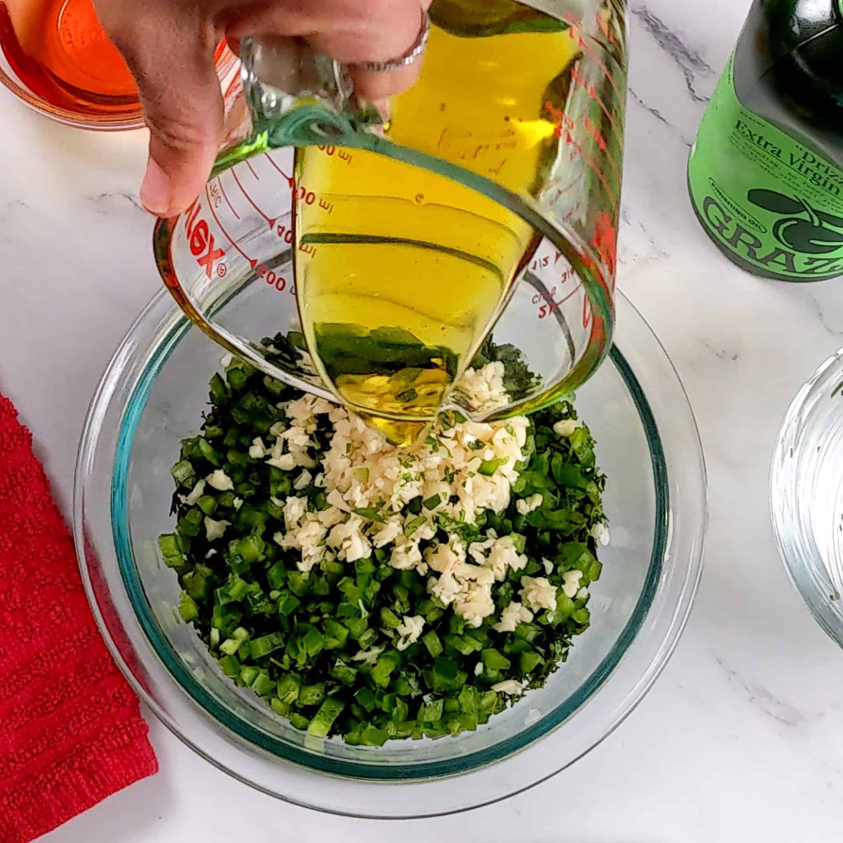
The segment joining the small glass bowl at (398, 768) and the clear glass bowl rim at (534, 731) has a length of 4.5 centimetres.
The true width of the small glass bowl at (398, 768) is 19.8 centimetres.
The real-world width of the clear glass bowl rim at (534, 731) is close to 20.2 centimetres.
